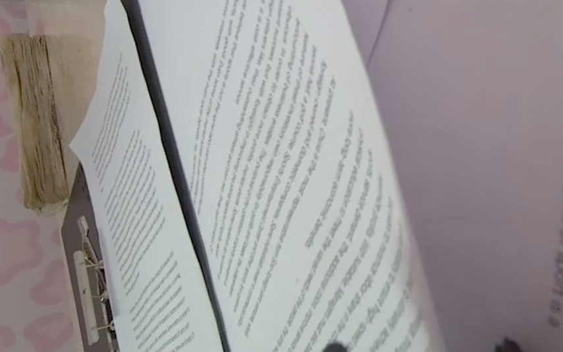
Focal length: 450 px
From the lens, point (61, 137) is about 24.7 in away.
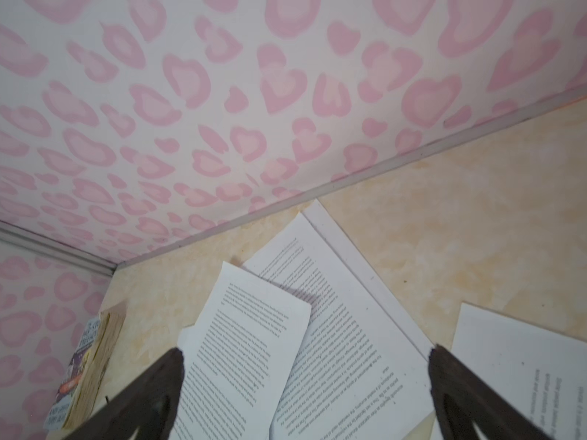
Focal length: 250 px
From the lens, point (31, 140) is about 16.3 in away.
